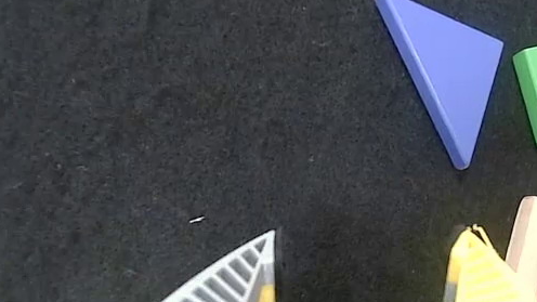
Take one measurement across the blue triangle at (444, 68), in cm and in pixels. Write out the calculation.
Real size ≈ 3.5 cm
Endpoints: (414, 83), (500, 41)
Size in pixels = √((500 − 414)² + (83 − 41)²) = 96 px
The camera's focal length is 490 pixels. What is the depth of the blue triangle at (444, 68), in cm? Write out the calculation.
Distance = focal length × real size / size in pixels = 490 × 3.5 / 96 = 17.9 cm
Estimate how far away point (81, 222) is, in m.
0.143
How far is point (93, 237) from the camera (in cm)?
14.3
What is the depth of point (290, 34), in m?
0.164
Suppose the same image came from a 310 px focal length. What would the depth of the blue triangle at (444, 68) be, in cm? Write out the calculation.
Distance = focal length × real size / size in pixels = 310 × 3.5 / 96 = 11.3 cm
